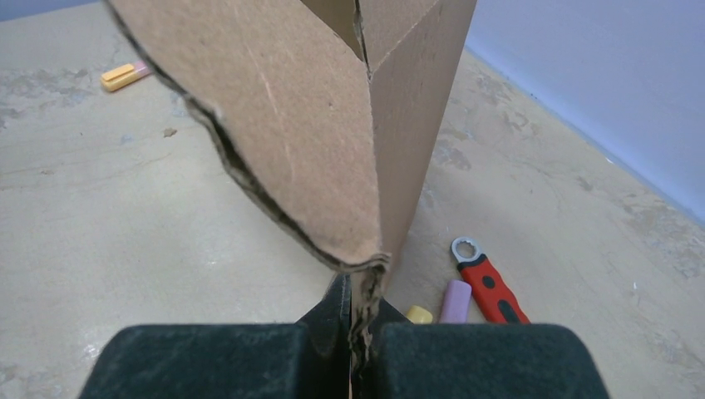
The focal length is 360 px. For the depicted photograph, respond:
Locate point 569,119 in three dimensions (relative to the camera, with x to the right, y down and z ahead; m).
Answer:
(0.315, -0.128, 0.539)

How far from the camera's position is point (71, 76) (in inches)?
19.37

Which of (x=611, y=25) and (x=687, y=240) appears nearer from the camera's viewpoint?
(x=687, y=240)

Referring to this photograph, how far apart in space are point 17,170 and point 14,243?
0.325ft

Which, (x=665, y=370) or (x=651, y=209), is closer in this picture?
(x=665, y=370)

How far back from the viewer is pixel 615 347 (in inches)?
13.59

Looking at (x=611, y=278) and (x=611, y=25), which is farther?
(x=611, y=25)

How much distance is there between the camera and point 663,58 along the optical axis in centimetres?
42.8

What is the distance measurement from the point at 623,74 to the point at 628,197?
0.162m

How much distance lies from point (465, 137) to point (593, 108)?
0.663ft

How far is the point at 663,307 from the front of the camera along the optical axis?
0.373 metres

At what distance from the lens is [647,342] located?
1.148 ft

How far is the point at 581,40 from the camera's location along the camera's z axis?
49.0cm

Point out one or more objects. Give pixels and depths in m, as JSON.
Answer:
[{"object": "wrench", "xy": [490, 278], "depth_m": 0.362}]

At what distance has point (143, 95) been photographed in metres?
0.484

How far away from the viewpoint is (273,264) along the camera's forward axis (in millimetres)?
365

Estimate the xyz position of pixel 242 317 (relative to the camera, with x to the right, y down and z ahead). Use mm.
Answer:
(-108, 105, 333)

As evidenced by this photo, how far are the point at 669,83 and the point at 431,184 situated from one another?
12.31 inches
